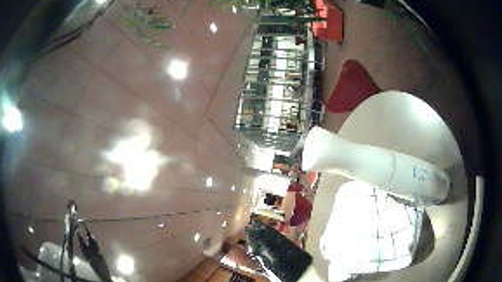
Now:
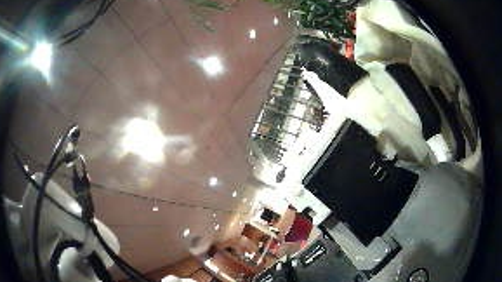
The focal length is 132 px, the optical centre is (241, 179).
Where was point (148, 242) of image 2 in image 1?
[164, 257]
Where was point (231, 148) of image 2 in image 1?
[220, 146]
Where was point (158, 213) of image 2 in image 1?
[165, 227]
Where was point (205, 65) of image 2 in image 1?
[173, 73]
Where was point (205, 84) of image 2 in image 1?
[178, 91]
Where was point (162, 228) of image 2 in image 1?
[173, 241]
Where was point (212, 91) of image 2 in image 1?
[187, 96]
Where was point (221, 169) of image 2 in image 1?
[214, 168]
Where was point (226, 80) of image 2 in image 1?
[198, 81]
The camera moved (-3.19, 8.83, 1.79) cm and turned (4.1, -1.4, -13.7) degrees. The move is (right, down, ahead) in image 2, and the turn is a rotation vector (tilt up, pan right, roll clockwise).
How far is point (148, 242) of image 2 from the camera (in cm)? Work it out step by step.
Match in image 1: (164, 257)
Lens distortion: too large to triangulate
Depth by eye ≈ 248.0 cm
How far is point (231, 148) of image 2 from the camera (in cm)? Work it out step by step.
Match in image 1: (220, 146)
Lens distortion: small
Corrected for the turn = (220, 146) rotated by (-4.1, 1.4, 13.7) degrees = (231, 152)
Shift in y = 152 − 148 = 4 px, too small to triangulate
Depth by eye ≈ 389.5 cm
